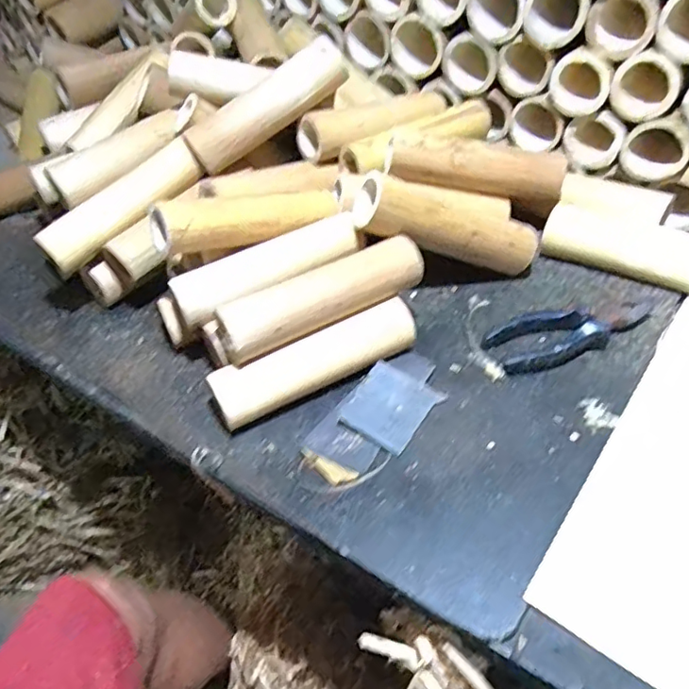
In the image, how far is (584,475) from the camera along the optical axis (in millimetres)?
417

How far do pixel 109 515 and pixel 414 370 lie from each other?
63.5 centimetres

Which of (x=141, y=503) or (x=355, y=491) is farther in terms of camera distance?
(x=141, y=503)

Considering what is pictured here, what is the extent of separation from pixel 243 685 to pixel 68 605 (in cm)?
33.3

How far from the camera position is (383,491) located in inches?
16.66

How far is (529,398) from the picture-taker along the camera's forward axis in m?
0.472

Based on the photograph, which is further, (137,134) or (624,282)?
(137,134)

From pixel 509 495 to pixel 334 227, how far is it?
0.934 feet

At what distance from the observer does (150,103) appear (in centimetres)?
70.0

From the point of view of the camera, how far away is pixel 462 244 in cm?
53.1

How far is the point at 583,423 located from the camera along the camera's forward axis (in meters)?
0.449

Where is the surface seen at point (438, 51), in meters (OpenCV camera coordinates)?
(0.108, -0.337, 0.650)

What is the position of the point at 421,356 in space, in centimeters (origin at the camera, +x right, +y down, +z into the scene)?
(7.1, 1.1, 51.8)

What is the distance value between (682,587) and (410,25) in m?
0.615

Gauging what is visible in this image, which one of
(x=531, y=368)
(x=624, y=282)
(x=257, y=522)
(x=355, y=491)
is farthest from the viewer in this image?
(x=257, y=522)

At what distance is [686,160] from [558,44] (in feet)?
0.564

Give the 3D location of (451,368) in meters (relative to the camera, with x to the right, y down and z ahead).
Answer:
(0.096, 0.022, 0.505)

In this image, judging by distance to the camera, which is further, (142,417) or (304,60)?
(304,60)

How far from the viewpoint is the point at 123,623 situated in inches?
18.18

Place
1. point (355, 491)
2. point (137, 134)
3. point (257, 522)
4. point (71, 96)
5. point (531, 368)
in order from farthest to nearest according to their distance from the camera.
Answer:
1. point (257, 522)
2. point (71, 96)
3. point (137, 134)
4. point (531, 368)
5. point (355, 491)

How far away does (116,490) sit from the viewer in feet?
2.974

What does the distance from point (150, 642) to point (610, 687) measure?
384mm

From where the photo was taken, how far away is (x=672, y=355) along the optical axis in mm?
501
